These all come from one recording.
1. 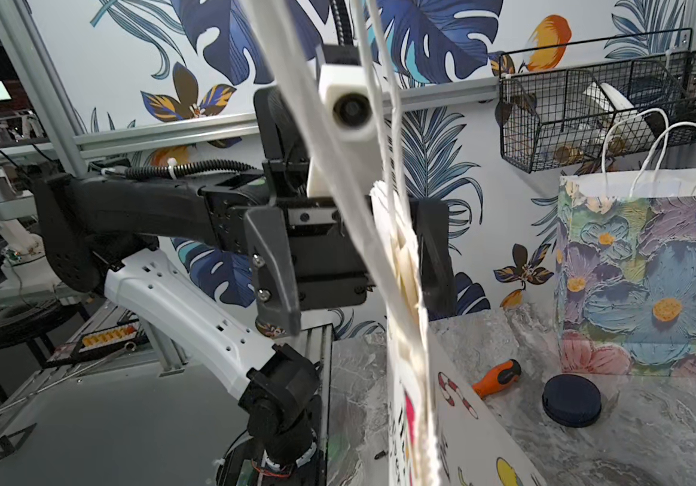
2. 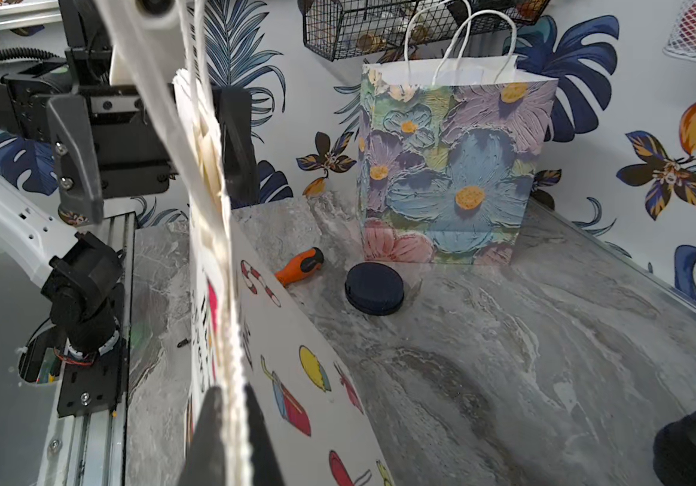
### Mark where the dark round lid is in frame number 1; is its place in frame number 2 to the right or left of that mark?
left

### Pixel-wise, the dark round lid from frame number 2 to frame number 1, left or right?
right

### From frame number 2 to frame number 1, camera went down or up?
up

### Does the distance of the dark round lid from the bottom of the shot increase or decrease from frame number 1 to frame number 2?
increase

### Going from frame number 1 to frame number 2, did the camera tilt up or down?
down

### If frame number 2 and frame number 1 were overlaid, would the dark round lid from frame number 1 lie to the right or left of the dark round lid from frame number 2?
right

